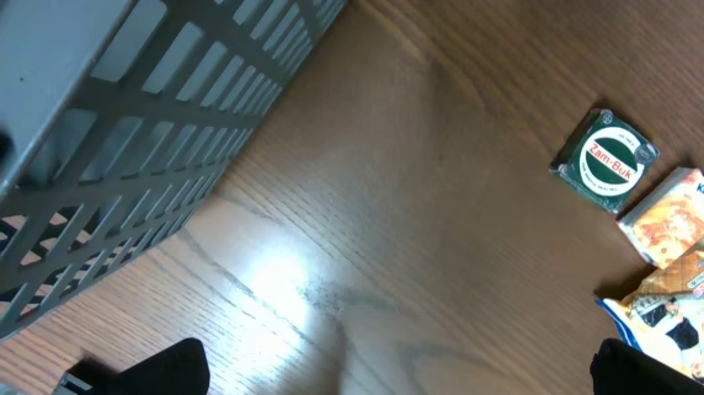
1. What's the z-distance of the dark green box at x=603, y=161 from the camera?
About 32.7 cm.
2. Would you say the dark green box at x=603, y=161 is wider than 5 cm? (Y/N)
Y.
